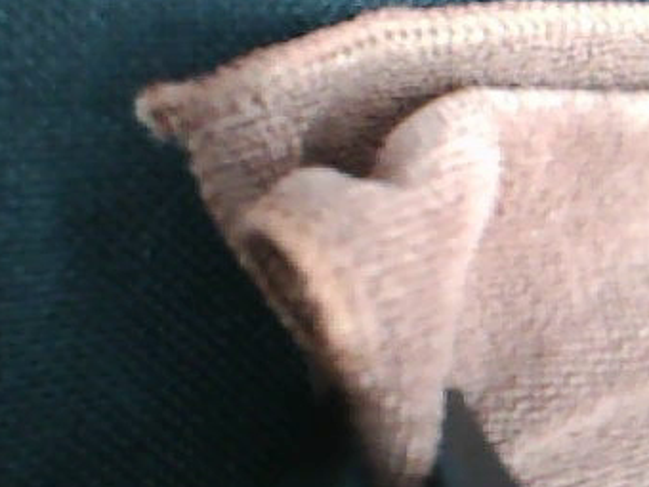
Query: how far between the spot at 20,424 and the spot at 491,180
Report lengths in centimetres.
Result: The distance is about 6.3 centimeters.
Query: Which of these two is further from the camera: the spot at 33,96, the spot at 575,411?
Result: The spot at 575,411 is the more distant one.
Query: Given 20 centimeters, is the spot at 178,18 nearer the camera than that? (yes/no)
Result: yes
Query: Can you tell how far the spot at 20,424 is from the camera in centimetres?
Result: 11.0 centimeters, roughly.
Query: Tell me how far it is between the spot at 565,153 and the spot at 178,18. Report lengths in centimetres.
Result: Close to 5.4 centimeters.
Query: In this picture, how far from the camera is the spot at 491,180 in centimetres?
Result: Roughly 11.9 centimeters.
Query: What is the true 3D distance from the spot at 575,411 to the spot at 33,96 in centimetres?
Result: My estimate is 8.1 centimeters.
Query: the depth at the spot at 565,153 in centimetres?
Result: Maybe 12.6 centimeters.
